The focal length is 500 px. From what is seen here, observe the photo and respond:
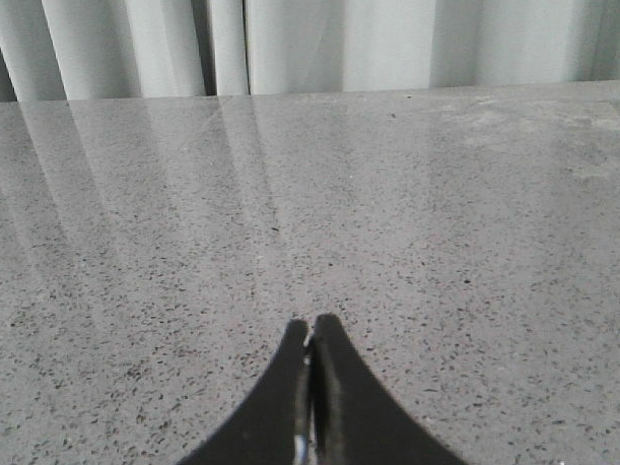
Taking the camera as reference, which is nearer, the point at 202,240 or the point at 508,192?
the point at 202,240

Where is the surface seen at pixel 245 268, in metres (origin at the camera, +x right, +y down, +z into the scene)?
(-0.038, 0.021, 0.291)

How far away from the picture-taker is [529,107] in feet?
1.731

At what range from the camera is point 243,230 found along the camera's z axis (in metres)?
0.330

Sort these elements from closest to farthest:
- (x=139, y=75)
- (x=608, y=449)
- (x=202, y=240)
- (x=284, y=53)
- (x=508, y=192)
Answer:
(x=608, y=449), (x=202, y=240), (x=508, y=192), (x=284, y=53), (x=139, y=75)

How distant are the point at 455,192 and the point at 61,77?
1.983 feet

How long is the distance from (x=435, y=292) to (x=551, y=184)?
6.45 inches

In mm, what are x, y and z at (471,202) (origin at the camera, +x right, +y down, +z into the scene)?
(111, -21, 344)

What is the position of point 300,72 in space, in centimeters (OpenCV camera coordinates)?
(-1.2, -20.6, 64.0)

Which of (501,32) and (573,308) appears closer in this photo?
(573,308)

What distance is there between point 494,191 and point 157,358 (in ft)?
0.832

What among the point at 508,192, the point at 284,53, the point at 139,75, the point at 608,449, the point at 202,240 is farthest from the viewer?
the point at 139,75

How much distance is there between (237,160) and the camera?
17.50 inches

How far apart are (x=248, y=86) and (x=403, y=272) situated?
45.0cm

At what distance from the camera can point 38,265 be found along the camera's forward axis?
12.16 inches

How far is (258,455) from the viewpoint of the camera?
65 millimetres

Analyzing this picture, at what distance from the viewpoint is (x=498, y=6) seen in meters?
0.582

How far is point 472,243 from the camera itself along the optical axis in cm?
29.9

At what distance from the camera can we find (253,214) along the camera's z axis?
0.350 meters

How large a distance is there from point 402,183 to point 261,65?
0.329 m

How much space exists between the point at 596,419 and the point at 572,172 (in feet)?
0.788

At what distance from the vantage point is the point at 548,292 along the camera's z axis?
25.3cm

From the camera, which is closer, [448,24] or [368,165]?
[368,165]
